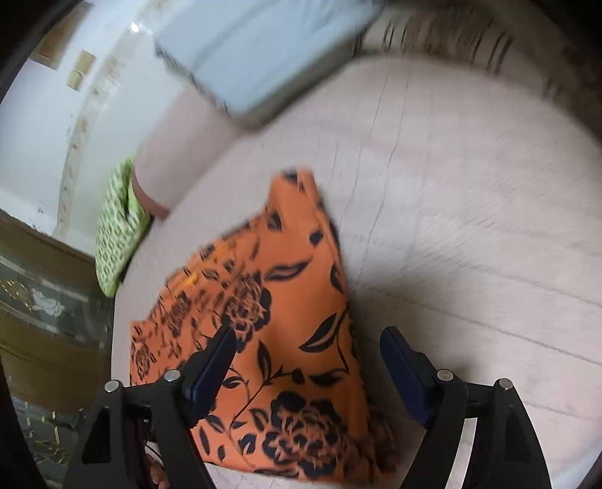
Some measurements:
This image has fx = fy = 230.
Is the camera more than 1000mm away from the point at (119, 182)?
(A) No
(B) Yes
(A)
Is the camera more than 230mm away from the point at (389, 432)?
(A) Yes
(B) No
(B)
Is the camera more than 200mm away from the point at (119, 372)?
(A) No
(B) Yes
(B)
Is the camera more than 70mm away from the point at (473, 326)?
(A) No
(B) Yes
(B)
Is the camera more than 60mm away from the point at (488, 328)?
(A) Yes
(B) No
(A)
Is the camera more than 1000mm away from the point at (134, 106)?
(A) No
(B) Yes
(A)
What distance separates the point at (236, 67) from the camera?
(A) 139mm
(B) 40mm
(C) 74mm
(D) 261mm
(D)
